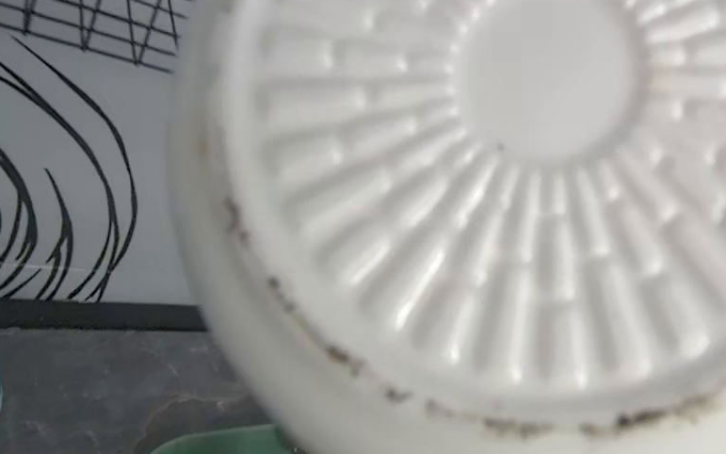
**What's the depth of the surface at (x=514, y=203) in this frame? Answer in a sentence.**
Relative to the camera, the surface at (x=514, y=203) sits at a depth of 2.6 in.

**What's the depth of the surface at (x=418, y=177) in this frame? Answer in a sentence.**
Relative to the camera, the surface at (x=418, y=177) sits at a depth of 2.8 in.

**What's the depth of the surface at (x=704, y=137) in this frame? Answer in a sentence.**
Relative to the camera, the surface at (x=704, y=137) sits at a depth of 2.4 in.

